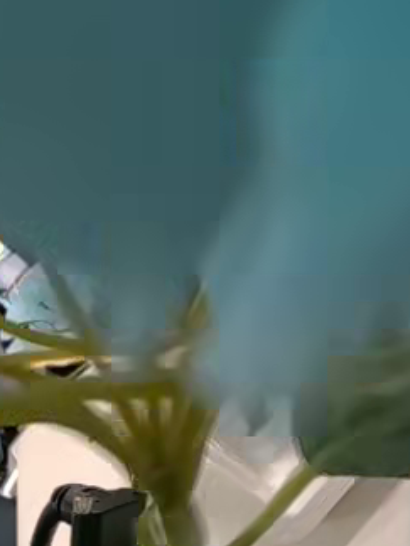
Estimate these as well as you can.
Question: From the camera, how far is the surface at x=49, y=465 in cm?
Answer: 80.4

Question: Camera distance of the surface at x=124, y=508 in cm?
Answer: 14.4

Question: What's the camera depth reading for the surface at x=36, y=457 in cm?
Answer: 83.9

Question: What's the distance from my viewpoint to the surface at x=377, y=504 in cm?
Answer: 47.0

